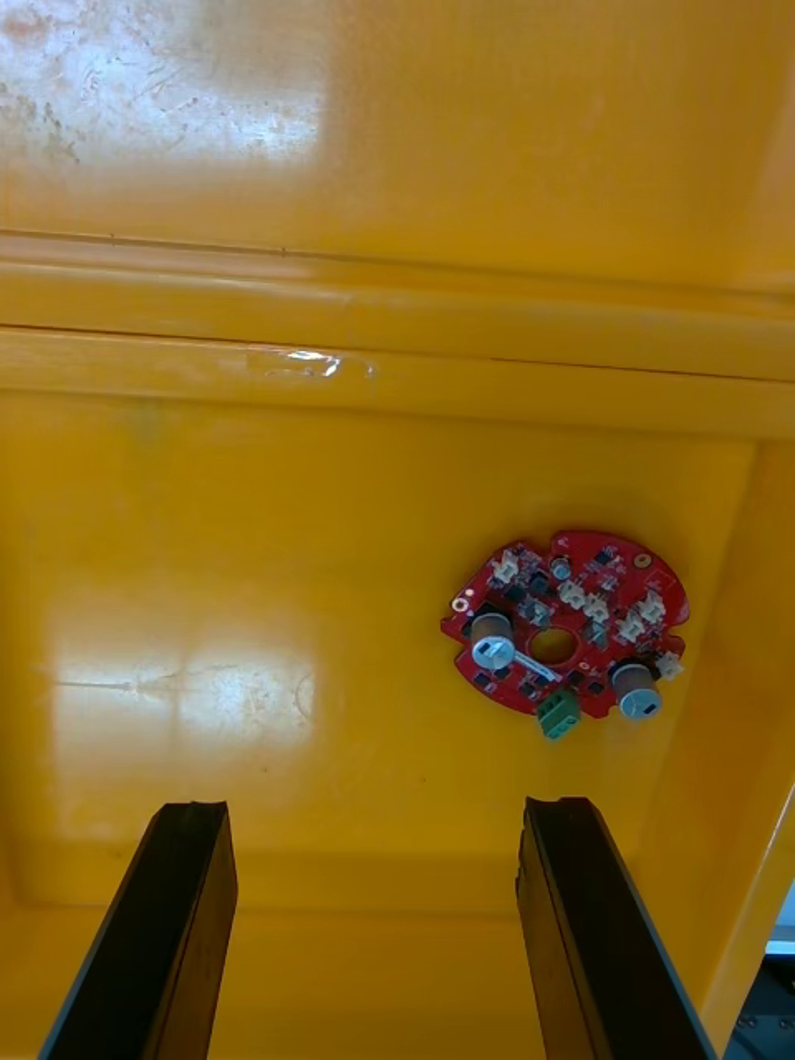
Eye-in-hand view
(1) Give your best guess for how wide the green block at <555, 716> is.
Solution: 2.0 centimetres
